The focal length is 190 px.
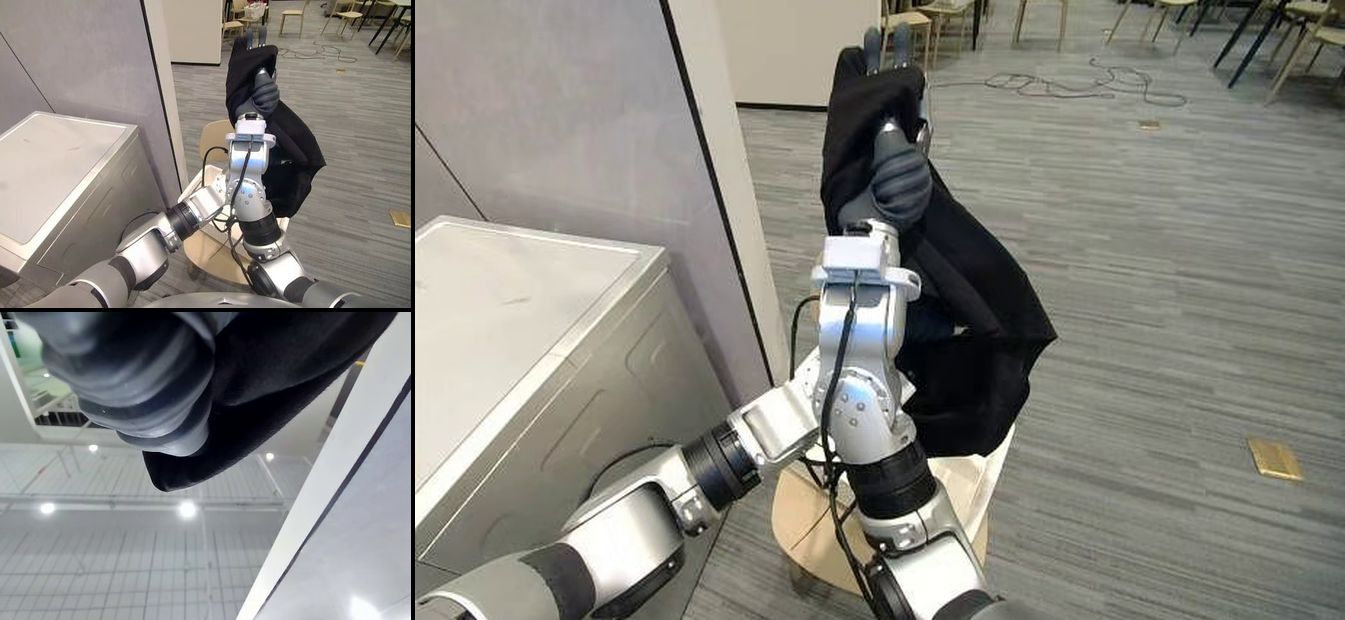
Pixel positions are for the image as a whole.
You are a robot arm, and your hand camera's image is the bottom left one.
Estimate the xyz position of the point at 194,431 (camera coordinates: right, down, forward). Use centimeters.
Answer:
(-0.2, -1.7, 8.0)

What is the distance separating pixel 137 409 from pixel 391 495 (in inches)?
22.43

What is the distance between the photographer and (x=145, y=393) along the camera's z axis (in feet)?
0.18

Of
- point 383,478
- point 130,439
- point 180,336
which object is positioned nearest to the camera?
point 180,336

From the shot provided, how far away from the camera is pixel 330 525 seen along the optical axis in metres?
0.49

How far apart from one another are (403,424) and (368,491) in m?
0.16

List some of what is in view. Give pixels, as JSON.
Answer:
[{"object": "ceiling", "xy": [97, 568]}]

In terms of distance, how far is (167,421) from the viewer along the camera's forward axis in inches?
2.60

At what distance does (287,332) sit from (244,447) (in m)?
0.05

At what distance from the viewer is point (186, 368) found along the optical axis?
61 millimetres

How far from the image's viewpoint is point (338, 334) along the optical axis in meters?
0.09

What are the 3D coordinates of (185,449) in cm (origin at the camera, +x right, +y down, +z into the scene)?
(-0.6, -1.0, 8.4)

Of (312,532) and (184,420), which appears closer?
(184,420)

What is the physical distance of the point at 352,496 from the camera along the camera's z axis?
42.7cm

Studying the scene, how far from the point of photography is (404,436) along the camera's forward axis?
1.095ft

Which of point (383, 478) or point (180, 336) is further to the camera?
point (383, 478)

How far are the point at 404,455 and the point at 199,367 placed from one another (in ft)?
1.58

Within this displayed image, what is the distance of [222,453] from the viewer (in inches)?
3.76
